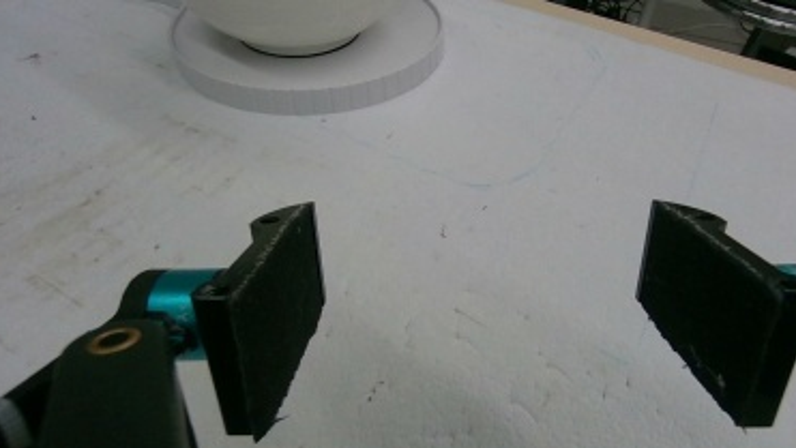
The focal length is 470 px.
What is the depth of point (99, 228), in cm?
19.3
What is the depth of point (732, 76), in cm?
29.7
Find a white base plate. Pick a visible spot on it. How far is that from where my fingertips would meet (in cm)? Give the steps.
Where the fingertips would meet: pixel (480, 284), depth ≈ 11.2 cm
White base plate: pixel (342, 80), depth ≈ 25.1 cm
Forward = object depth - fingertip depth = 25.1 - 11.2 = 13.9 cm
Right of the fingertips ≈ -6.3 cm
Down from the fingertips ≈ -10.2 cm
Total distance = √(forward² + right² + down²) = √(13.9² + (-6.3)² + (-10.2)²) = 18.4 cm
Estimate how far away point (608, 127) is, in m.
0.26
